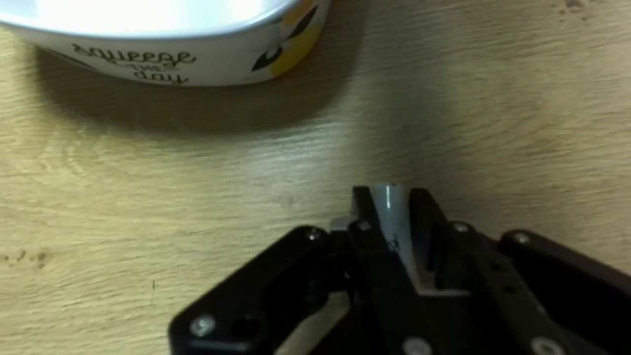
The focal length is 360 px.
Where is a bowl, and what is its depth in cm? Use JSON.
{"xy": [222, 74], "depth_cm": 16.9}
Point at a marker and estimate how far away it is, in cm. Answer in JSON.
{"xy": [393, 211], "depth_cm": 16.2}
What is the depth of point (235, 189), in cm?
18.4
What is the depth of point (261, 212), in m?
0.182
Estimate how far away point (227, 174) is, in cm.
18.5
